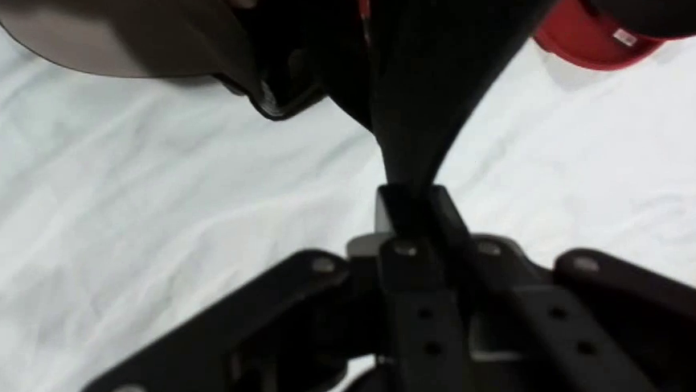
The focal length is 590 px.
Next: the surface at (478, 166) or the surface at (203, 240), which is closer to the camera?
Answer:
The surface at (203, 240)
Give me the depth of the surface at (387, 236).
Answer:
14.2 centimeters
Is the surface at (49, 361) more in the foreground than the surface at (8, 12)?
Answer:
No
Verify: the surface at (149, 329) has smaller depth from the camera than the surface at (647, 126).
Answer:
Yes
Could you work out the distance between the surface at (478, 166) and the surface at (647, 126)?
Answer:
24.7 centimeters
